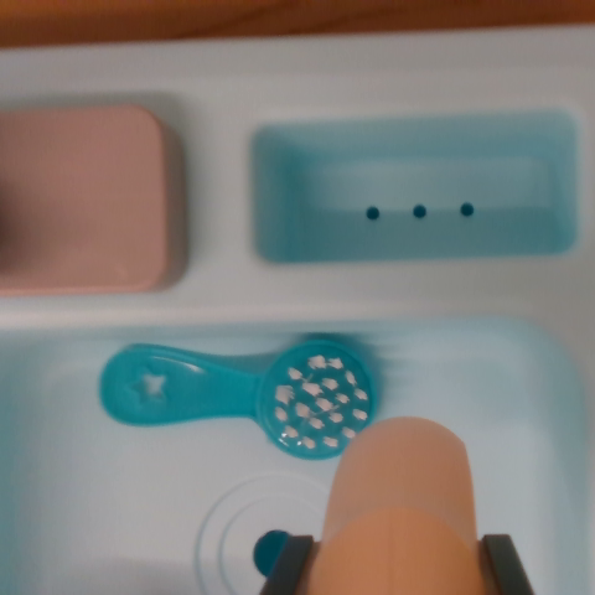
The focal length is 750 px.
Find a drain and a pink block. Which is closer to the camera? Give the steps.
Drain: pixel (267, 547), depth: about 27.7 cm
Pink block: pixel (79, 200), depth: about 20.1 cm
Depths: 20.1 < 27.7
Closer to the camera: pink block
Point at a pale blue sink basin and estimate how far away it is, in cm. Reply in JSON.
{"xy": [532, 409], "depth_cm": 26.8}
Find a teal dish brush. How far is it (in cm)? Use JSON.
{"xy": [247, 397], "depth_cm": 26.5}
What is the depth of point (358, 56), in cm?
21.6
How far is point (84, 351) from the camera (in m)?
0.273
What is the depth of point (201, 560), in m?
0.277
